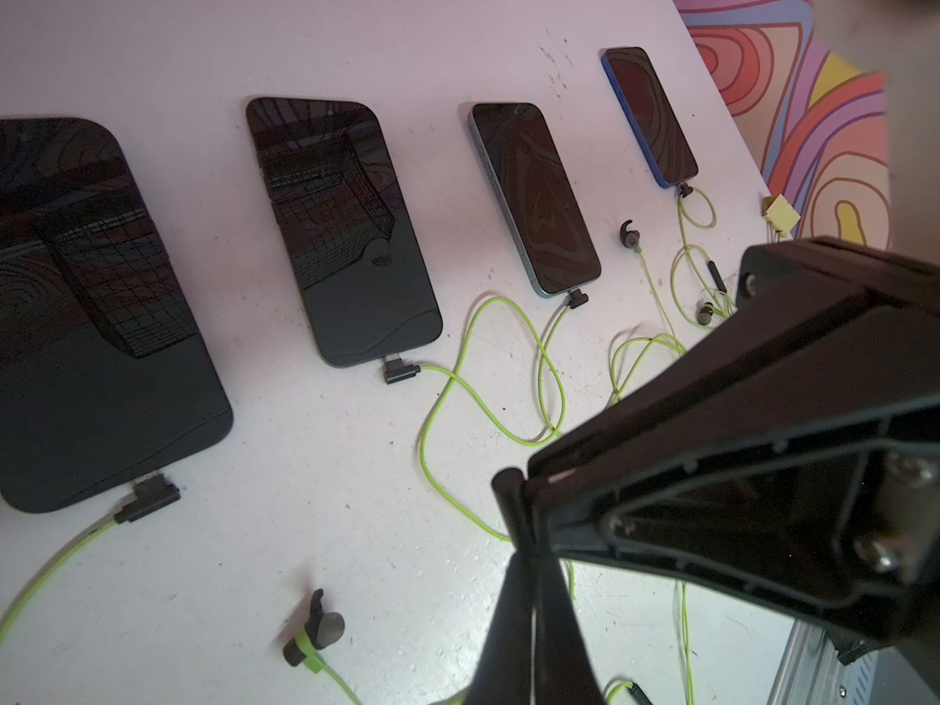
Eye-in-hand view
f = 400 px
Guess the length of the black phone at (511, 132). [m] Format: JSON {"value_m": 0.148}
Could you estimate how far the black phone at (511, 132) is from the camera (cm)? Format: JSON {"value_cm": 31.6}
